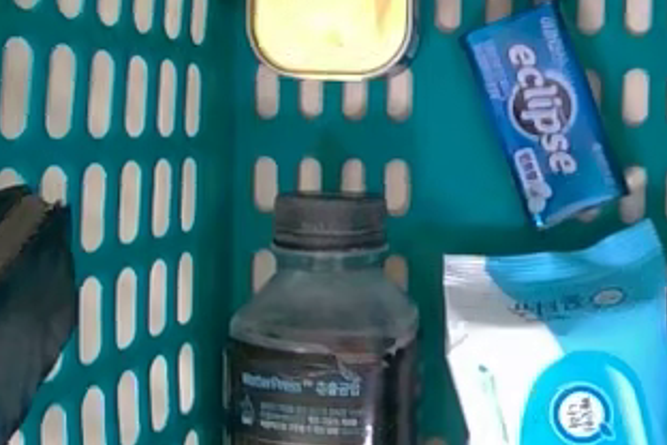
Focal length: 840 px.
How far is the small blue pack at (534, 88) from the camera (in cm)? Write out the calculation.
Real span ≈ 7.5 cm
Endpoints: (507, 18), (582, 211)
Apparent span = √((582 − 507)² + (211 − 18)²) = 207 px
Distance = focal length × real span / apparent span = 840 × 7.5 / 207 = 30.4 cm
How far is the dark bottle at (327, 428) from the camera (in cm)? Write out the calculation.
Real span ≈ 6.1 cm
Endpoints: (227, 428), (415, 428)
Apparent span = 415 − 227 = 188 px
Distance = focal length × real span / apparent span = 840 × 6.1 / 188 = 27.3 cm
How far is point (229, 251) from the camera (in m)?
0.329
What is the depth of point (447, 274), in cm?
30.3
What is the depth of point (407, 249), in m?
0.328
